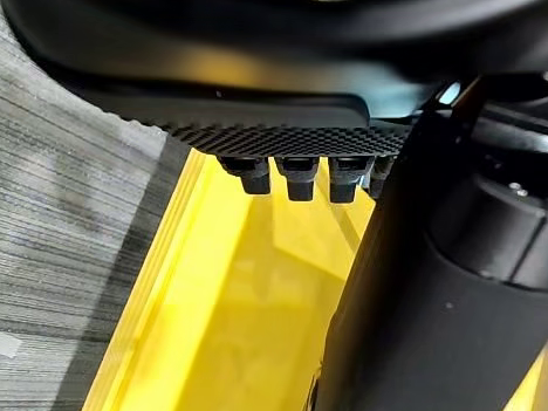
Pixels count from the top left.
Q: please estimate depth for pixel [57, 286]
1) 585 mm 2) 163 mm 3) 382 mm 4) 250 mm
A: 1)
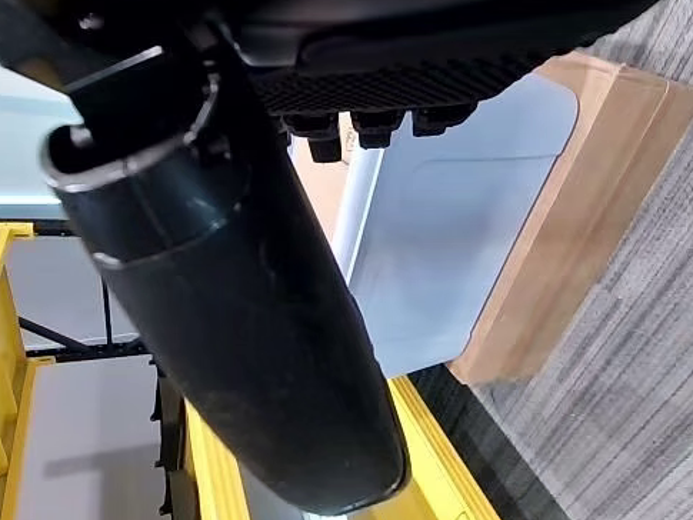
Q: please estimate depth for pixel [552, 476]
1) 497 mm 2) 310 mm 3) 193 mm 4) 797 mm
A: 4)
